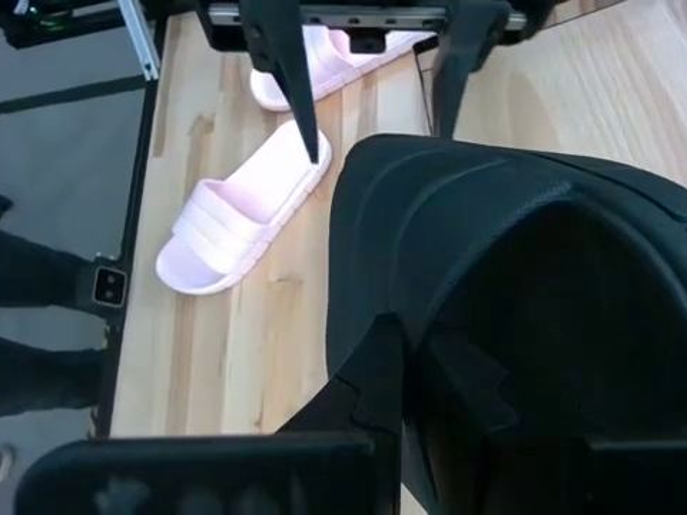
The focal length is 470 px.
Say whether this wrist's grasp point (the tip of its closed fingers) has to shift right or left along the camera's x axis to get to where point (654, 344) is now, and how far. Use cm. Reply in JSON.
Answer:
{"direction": "right", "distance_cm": 4.8}

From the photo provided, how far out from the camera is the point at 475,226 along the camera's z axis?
10.0 cm

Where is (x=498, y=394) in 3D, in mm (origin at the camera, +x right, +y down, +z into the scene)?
(23, 20, 68)

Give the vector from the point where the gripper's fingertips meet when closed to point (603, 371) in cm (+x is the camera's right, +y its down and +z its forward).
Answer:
(4.6, 1.1, 0.2)

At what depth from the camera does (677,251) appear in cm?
9.0

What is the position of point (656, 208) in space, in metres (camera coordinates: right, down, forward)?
(0.069, -0.011, 0.098)

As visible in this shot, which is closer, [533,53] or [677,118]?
[677,118]

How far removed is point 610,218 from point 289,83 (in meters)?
0.171

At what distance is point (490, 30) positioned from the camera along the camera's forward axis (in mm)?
229

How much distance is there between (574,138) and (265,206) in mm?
334

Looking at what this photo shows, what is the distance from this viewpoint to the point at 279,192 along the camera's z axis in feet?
1.783

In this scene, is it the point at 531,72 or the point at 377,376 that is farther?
the point at 531,72

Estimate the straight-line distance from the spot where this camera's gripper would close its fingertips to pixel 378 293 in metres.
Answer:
0.017

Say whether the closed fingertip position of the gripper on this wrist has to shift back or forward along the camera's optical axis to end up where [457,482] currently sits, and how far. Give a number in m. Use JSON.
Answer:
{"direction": "back", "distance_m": 0.038}

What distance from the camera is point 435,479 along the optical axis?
0.084m

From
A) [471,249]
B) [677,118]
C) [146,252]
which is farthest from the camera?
[146,252]

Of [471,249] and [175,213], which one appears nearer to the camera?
[471,249]

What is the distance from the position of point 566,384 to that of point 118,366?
0.558 m

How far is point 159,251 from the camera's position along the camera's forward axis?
1.948ft

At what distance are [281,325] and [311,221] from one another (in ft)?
0.407

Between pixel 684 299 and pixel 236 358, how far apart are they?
1.601ft

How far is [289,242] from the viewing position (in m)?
0.548

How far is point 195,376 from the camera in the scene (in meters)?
0.534

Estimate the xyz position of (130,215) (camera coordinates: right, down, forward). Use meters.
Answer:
(-0.275, -0.055, 0.624)

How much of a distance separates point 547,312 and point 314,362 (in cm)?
39.6

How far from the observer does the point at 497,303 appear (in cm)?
13.7

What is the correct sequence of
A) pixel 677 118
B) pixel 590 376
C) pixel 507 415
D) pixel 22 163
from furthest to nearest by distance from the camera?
pixel 22 163 → pixel 677 118 → pixel 590 376 → pixel 507 415
